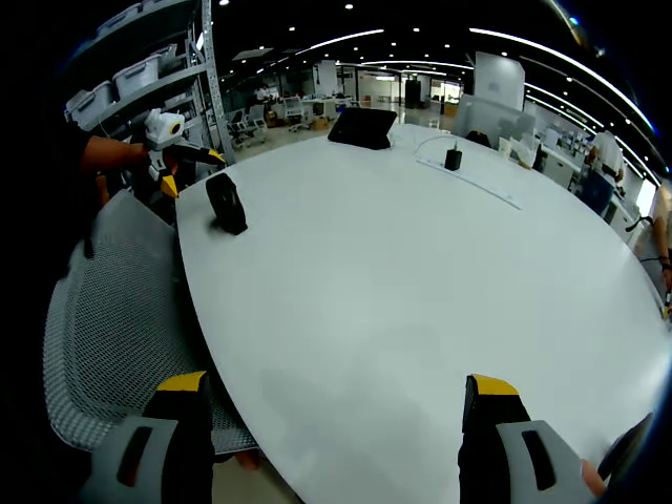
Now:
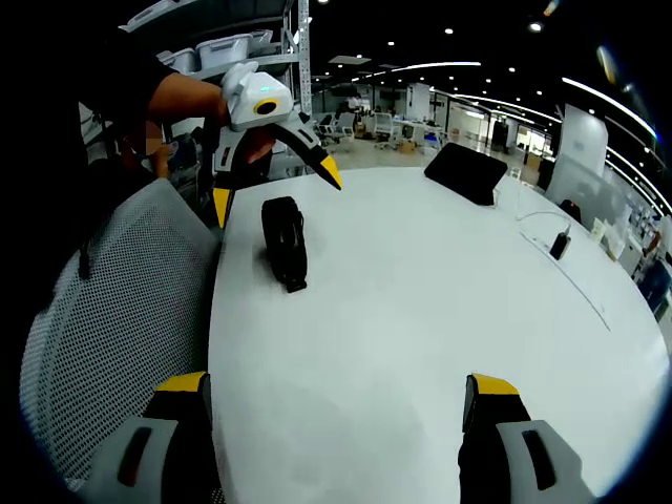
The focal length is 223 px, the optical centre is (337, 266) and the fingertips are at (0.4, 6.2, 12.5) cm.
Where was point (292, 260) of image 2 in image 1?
[234, 214]
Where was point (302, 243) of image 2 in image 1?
[239, 202]
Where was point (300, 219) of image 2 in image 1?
[235, 187]
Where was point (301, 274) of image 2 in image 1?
[242, 222]
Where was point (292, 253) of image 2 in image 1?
[233, 210]
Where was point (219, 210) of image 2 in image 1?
[172, 189]
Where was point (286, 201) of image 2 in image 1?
[221, 176]
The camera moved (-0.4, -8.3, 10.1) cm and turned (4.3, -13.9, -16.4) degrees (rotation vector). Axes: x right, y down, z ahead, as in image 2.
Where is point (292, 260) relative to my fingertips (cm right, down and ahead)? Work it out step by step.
Match in image 1: (234, 214)
Lens distortion: too large to triangulate
Depth by eye ~ 25.3 cm
Right of the camera = (x - centre x) * depth / focal length = (292 - 337) * 25.3 / 223 = -5.1 cm
Down from the camera = (y - centre y) * depth / focal length = (260 - 266) * 25.3 / 223 = -0.7 cm
Offset = (right, down, depth) - fingertips = (-5.1, -0.7, 25.3) - (0.4, 6.2, 12.5) = (-5.5, -6.9, 12.8) cm
Between the fingers? no
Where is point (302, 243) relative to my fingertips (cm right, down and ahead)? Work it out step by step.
Match in image 1: (239, 202)
Lens distortion: too large to triangulate
Depth by eye ~ 25.9 cm
Right of the camera = (x - centre x) * depth / focal length = (302 - 337) * 25.9 / 223 = -4.1 cm
Down from the camera = (y - centre y) * depth / focal length = (243 - 266) * 25.9 / 223 = -2.7 cm
Offset = (right, down, depth) - fingertips = (-4.1, -2.7, 25.9) - (0.4, 6.2, 12.5) = (-4.5, -8.9, 13.4) cm
Between the fingers? no
